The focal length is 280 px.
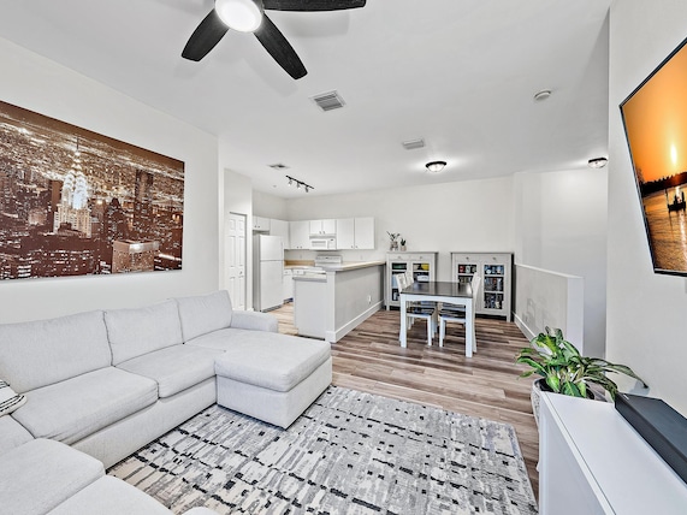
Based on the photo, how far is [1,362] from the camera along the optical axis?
5.15 ft

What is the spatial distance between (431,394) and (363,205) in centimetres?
478

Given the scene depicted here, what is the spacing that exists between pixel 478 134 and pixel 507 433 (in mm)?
3110

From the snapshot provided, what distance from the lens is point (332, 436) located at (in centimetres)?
195

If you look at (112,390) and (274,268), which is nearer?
(112,390)

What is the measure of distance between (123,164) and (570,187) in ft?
20.9

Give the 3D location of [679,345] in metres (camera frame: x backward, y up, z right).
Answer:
(-1.11, -0.34, 1.28)

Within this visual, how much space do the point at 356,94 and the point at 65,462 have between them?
2.95m

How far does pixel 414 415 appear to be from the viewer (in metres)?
2.21

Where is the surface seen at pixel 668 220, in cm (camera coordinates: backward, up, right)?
(-106, 13, 118)

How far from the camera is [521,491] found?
1.53m

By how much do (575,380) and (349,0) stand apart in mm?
2142

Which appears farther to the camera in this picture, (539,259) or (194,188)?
(539,259)

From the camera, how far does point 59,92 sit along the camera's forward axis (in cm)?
211

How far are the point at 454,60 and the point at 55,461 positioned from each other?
3.17 metres

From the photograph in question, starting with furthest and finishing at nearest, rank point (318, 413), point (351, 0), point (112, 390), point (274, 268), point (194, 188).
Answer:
1. point (274, 268)
2. point (194, 188)
3. point (318, 413)
4. point (112, 390)
5. point (351, 0)

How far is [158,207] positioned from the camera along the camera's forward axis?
109 inches

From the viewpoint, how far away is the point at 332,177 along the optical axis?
5.27 meters

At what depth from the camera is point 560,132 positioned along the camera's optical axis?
3.40 m

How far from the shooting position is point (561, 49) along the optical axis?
2028 mm

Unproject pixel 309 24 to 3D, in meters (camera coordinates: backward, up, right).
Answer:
(-1.75, 1.45, -0.21)

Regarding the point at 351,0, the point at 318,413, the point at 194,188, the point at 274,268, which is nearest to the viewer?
the point at 351,0

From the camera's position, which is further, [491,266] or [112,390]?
[491,266]
